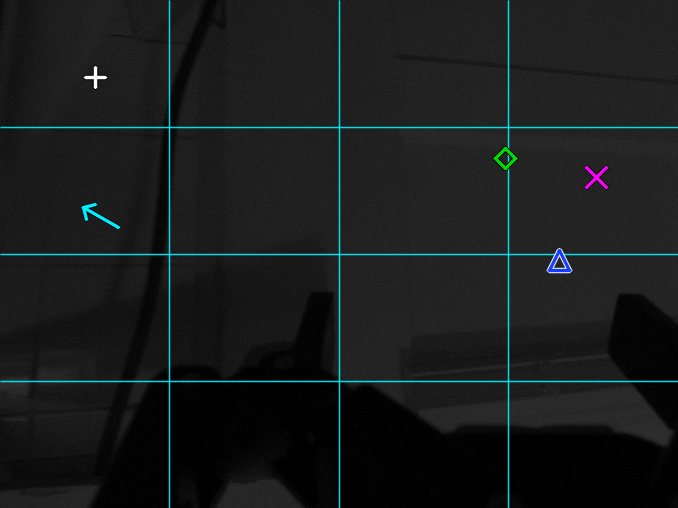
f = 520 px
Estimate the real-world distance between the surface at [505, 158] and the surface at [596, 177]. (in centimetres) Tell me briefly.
Best guess: 8.8 cm.
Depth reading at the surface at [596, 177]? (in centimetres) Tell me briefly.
Maybe 45.0 cm.
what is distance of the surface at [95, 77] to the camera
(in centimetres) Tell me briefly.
Approximately 40.3 cm.
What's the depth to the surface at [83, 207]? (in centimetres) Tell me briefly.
The camera is 38.7 cm from the surface at [83, 207].
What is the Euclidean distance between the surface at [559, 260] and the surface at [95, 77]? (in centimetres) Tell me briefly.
Just about 39.5 cm.
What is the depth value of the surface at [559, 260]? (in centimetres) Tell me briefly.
The camera is 42.9 cm from the surface at [559, 260].
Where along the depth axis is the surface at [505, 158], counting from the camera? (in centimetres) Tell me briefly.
44.1 cm or so.
